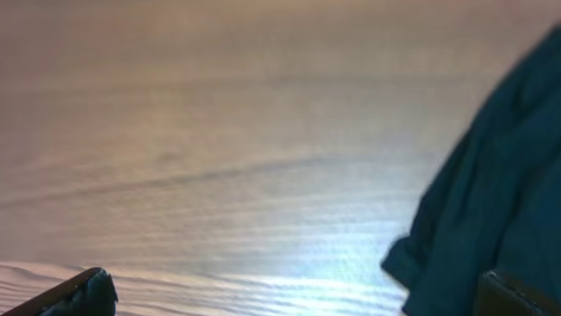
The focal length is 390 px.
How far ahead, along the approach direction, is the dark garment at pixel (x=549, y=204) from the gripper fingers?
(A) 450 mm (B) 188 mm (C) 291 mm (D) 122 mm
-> B
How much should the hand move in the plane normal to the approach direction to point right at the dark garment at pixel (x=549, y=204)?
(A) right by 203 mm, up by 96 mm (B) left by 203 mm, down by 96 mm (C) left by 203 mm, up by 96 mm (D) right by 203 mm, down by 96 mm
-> D
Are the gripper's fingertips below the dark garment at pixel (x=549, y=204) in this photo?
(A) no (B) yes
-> B
